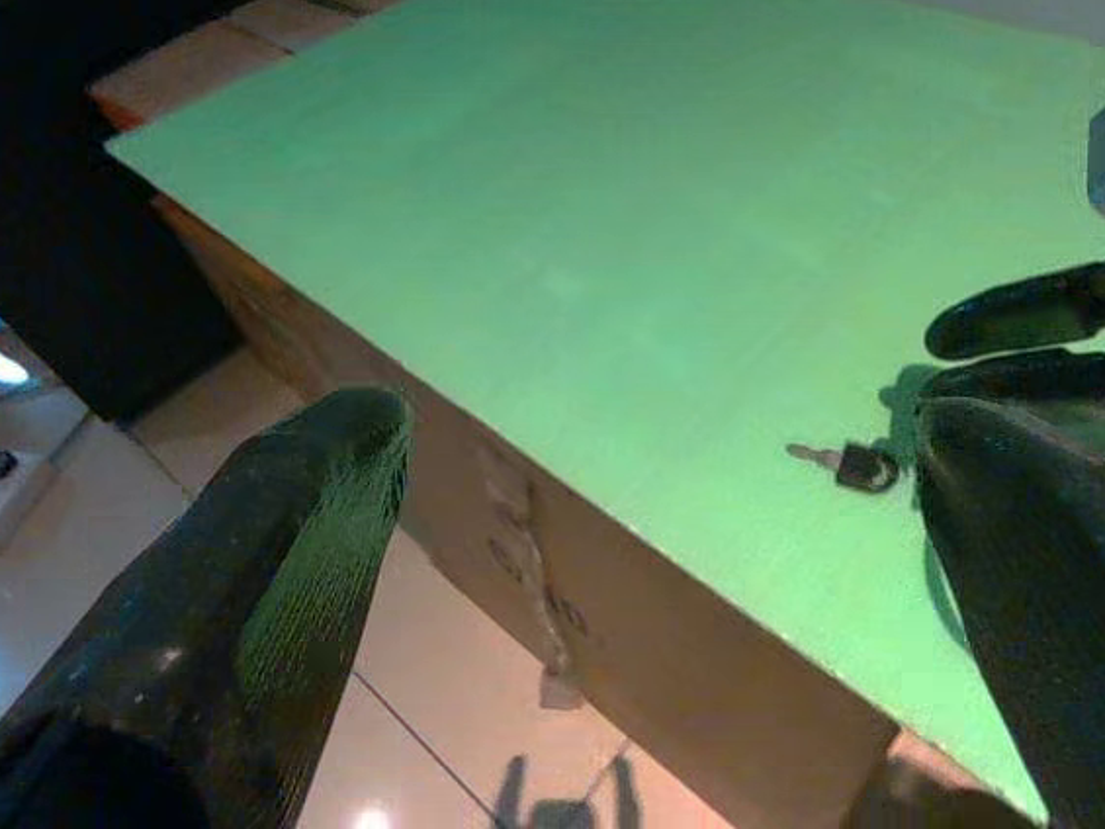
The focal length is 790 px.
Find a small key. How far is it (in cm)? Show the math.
Location: (865, 468)
Edge pixels: (787, 446), (896, 477)
Size in pixels = √((896 − 787)² + (477 − 446)²) = 113 px
Real size ≈ 4.3 cm
Depth = focal length × real size / size in pixels = 790 × 4.3 / 113 = 30.1 cm
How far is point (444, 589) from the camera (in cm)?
84.2
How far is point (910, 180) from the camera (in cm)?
42.7
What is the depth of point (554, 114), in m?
0.496
